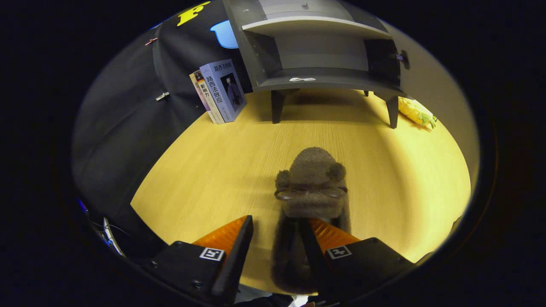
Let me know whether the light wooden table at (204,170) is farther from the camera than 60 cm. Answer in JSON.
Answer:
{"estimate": false}
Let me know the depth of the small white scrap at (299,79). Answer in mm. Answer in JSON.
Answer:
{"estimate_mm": 256}
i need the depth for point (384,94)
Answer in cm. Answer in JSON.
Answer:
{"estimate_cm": 18.5}
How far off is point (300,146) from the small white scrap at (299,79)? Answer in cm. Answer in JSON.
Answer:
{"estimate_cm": 17.2}
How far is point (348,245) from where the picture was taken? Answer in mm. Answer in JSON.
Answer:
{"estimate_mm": 66}
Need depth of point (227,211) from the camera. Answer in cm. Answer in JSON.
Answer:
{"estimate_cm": 22.3}
